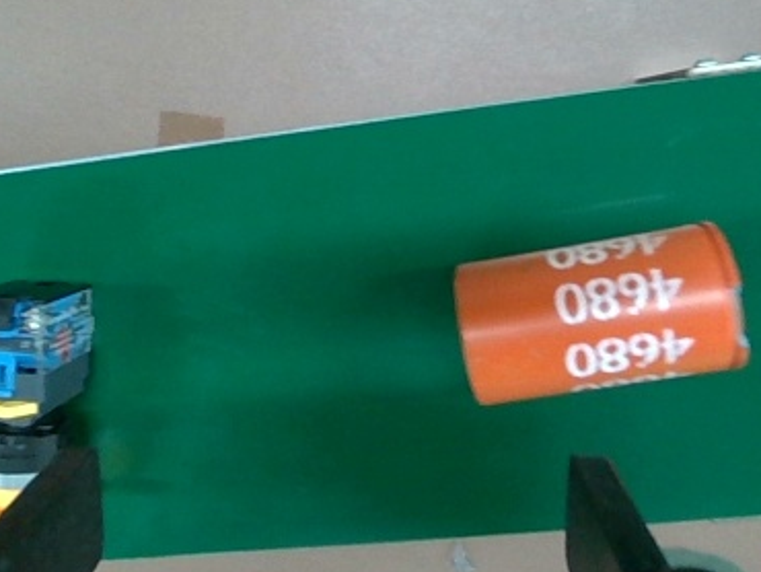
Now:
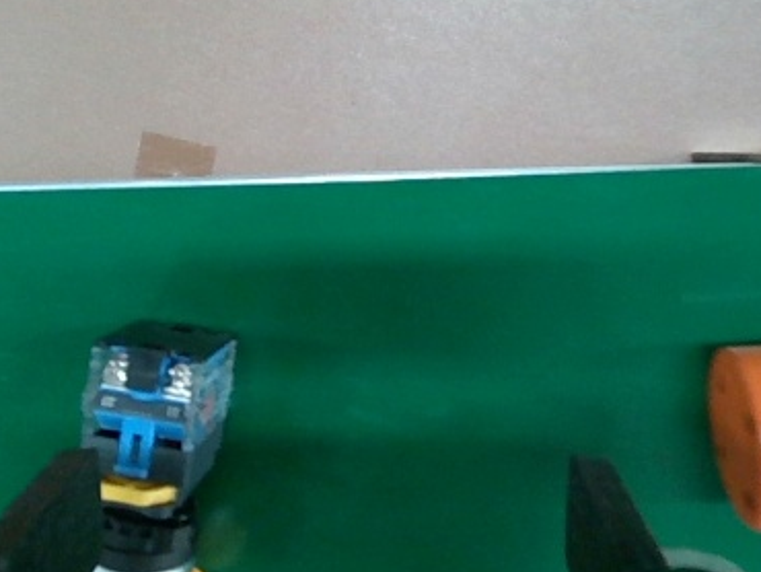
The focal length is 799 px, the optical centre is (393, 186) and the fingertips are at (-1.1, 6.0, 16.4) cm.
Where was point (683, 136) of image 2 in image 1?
[628, 65]
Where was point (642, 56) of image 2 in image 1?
out of view
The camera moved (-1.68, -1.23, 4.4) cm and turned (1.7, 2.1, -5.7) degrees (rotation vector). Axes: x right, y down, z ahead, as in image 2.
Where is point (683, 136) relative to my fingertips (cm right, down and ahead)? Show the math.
Match in image 1: (628, 65)
Lens distortion: small
Corrected for the turn = (628, 65) rotated by (-1.7, -2.1, 5.7) degrees = (605, 112)
Shift in x = 605 − 683 = -78 px
Pixels from centre = 605 − 393 = 212 px
Depth = (focal length × move right − pixels from centre × move ahead) / shift = (799 × (-1.68) − 212 × 4.4) / (-78) = (-1342.32 − 932.8) / (-78) = -2275.12 / (-78) = 29.2 cm
Right of the camera = (x − centre x) × depth / focal length = (683 − 393) × 29.2 / 799 = 10.6 cm
Down from the camera = (y − centre y) × depth / focal length = (136 − 186) × 29.2 / 799 = -1.8 cm
From the fingertips = (right, down, depth) − fingertips = (10.6, -1.8, 29.2) − (-1.1, 6.0, 16.4) = (11.7, -7.8, 12.8) cm
Between the fingers? no
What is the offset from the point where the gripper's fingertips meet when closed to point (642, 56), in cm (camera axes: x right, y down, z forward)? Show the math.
Match in image 1: out of view, so can't triangulate
Estimated depth ≈ 28.4 cm
Right of the camera = (x − centre x) × depth / focal length = (642 − 393) × 28.4 / 799 = 8.9 cm
Down from the camera = (y − centre y) × depth / focal length = (56 − 186) × 28.4 / 799 = -4.6 cm
From the fingertips = (right, down, depth) − fingertips = (8.9, -4.6, 28.4) − (-1.1, 6.0, 16.4) = (10.0, -10.6, 12.0) cm
Between the fingers? no
